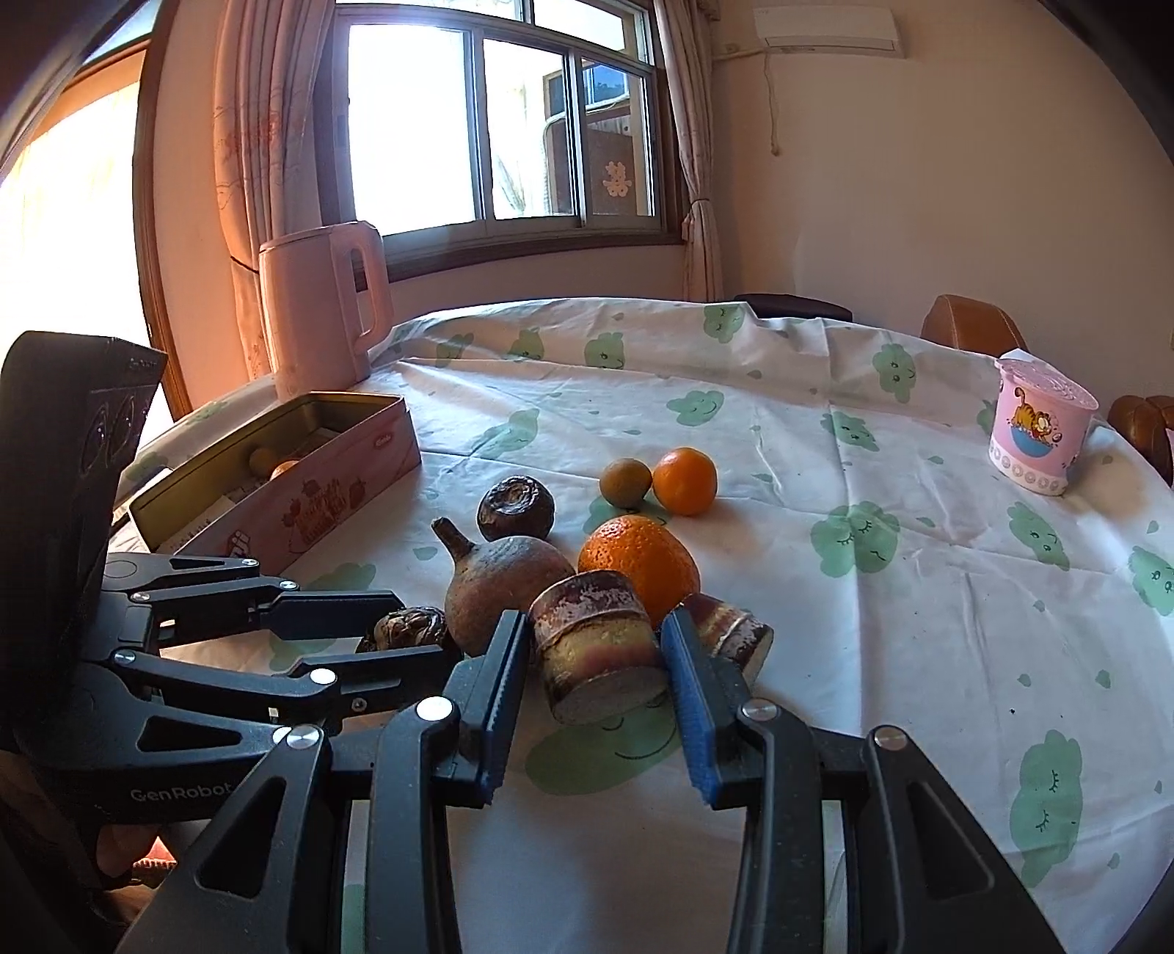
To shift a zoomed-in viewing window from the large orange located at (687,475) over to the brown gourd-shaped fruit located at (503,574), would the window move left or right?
Left.

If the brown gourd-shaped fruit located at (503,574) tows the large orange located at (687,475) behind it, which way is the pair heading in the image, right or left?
Left.

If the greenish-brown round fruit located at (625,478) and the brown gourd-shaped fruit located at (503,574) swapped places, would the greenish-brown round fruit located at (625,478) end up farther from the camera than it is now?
No.

